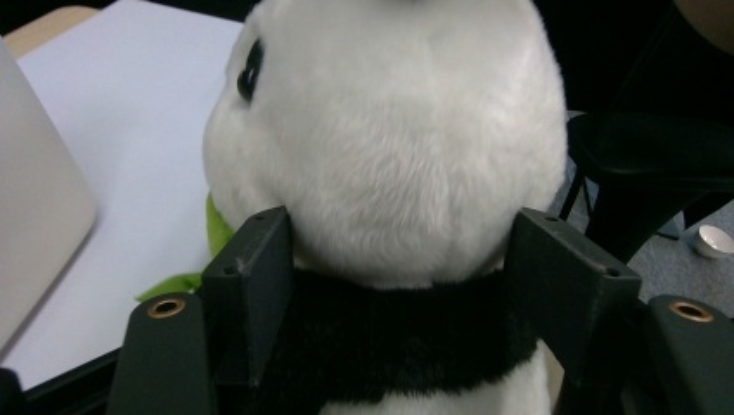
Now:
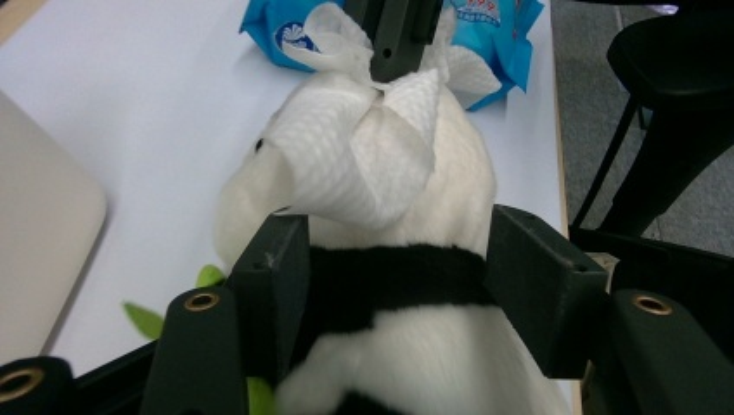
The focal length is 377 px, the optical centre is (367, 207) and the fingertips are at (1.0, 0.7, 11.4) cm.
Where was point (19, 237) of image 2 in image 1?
[10, 228]
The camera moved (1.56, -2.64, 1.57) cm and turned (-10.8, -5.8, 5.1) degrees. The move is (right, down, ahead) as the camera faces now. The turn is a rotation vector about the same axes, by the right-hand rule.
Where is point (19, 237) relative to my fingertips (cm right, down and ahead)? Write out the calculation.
Same point in image 1: (10, 228)
Lens distortion: small
Corrected for the turn = (10, 228) rotated by (10.8, 5.8, -5.1) degrees = (76, 185)
Parallax in x = 76 - 19 = 57 px
Pixels from centre = 76 - 367 = -291 px
Depth = (focal length * move right - pixels from centre * move ahead) / parallax = (377 * 1.56 - (-291) * 1.57) / 57 = (588.12 - (-456.87)) / 57 = 1044.99 / 57 = 18.3 cm
Right of the camera = (x - centre x) * depth / focal length = (19 - 367) * 18.3 / 377 = -16.9 cm
Down from the camera = (y - centre y) * depth / focal length = (237 - 207) * 18.3 / 377 = 1.5 cm
From the fingertips = (right, down, depth) - fingertips = (-16.9, 1.5, 18.3) - (1.0, 0.7, 11.4) = (-17.9, 0.8, 6.9) cm
Is that point where the fingertips would close? no
